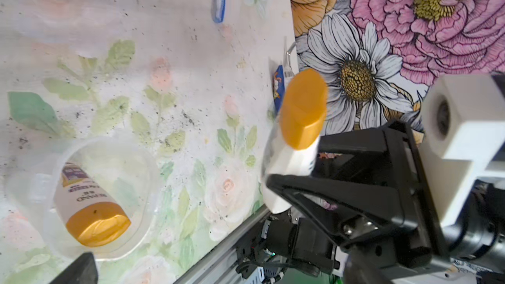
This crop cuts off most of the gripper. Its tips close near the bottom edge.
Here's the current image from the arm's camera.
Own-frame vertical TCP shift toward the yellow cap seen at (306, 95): up
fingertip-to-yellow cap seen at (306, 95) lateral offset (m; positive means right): 0.044
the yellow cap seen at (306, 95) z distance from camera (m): 0.142
